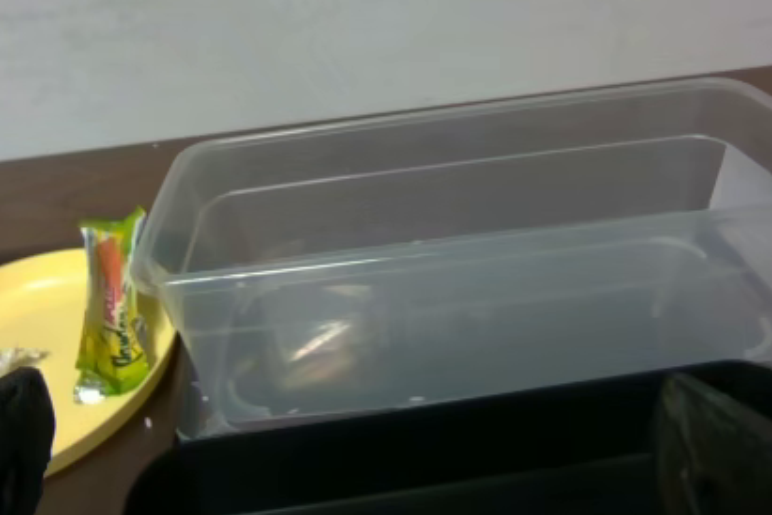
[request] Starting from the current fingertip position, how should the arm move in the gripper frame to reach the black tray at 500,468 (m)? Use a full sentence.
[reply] In the tool frame, the black tray at 500,468 is offset from the fingertips by 0.066 m right, 0.141 m down and 0.118 m forward.
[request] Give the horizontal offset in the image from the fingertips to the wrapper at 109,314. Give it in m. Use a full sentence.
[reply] The side offset from the fingertips to the wrapper at 109,314 works out to 0.136 m left.
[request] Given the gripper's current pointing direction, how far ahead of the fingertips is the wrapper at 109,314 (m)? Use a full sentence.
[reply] Only counting the approach direction, the wrapper at 109,314 is forward of the fingertip plane by 0.219 m.
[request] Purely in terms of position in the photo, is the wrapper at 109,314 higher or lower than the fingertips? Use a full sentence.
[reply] In the photo, the wrapper at 109,314 appears higher than the fingertips.
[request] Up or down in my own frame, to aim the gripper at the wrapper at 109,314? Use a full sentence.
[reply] To aim directly at the wrapper at 109,314, the end effector must shift, in its own frame, down.
